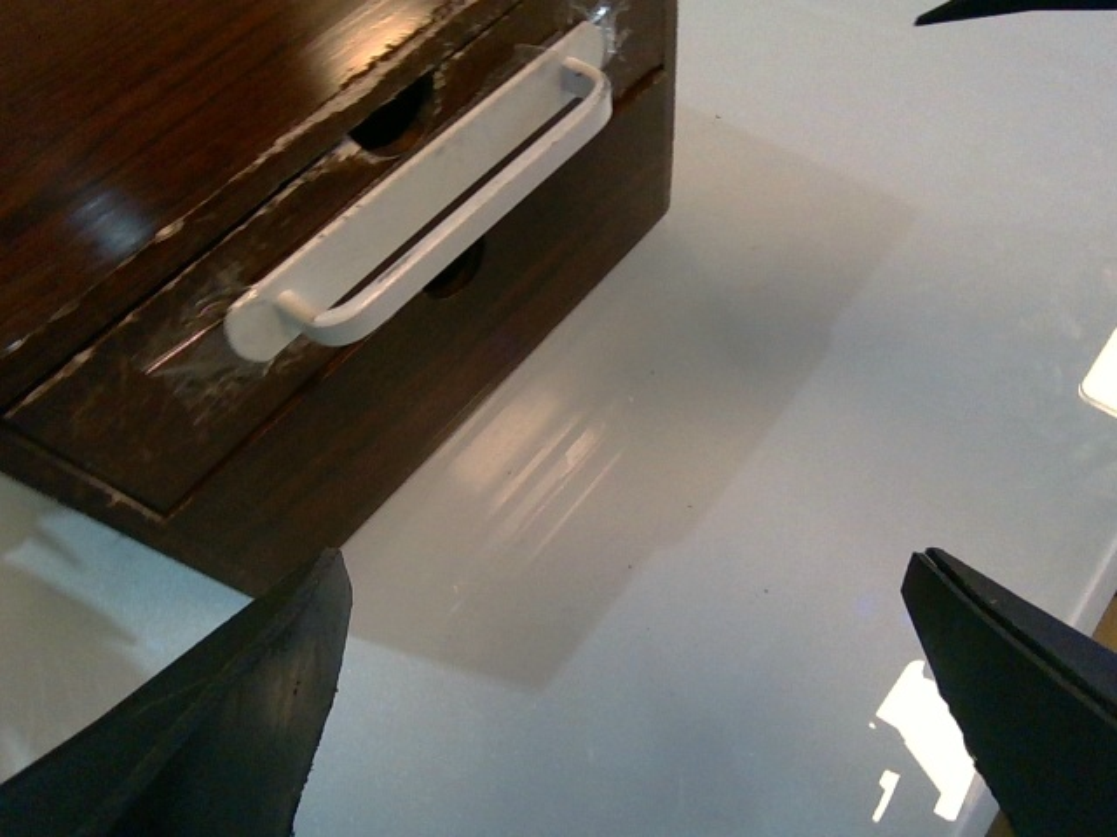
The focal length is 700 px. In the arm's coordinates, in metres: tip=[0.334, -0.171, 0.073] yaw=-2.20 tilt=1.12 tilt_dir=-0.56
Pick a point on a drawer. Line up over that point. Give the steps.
Drawer: pixel (156, 374)
Spot straight below the gripper: (643, 789)
Offset right in the picture ≈ -0.151 m
Offset up in the picture ≈ 0.103 m
Picture right, in the arm's axes = (cos(yaw), sin(yaw)) = (cos(-2.20), sin(-2.20)) = (-0.589, -0.808)
Picture up, in the arm's axes = (-sin(yaw), cos(yaw)) = (0.808, -0.589)
Move = offset right × picture right + offset up × picture up = -0.151 × (-0.589, -0.808) + 0.103 × (0.808, -0.589) = (0.172, 0.061) m
Target = tip + move = (0.334, -0.171) + (0.172, 0.061) = (0.506, -0.110) m
Distance to move = √(0.172² + 0.061²) = 0.182 m
Lined up before the move (within 0.02 m)? 0.182 ≥ 0.02, so no
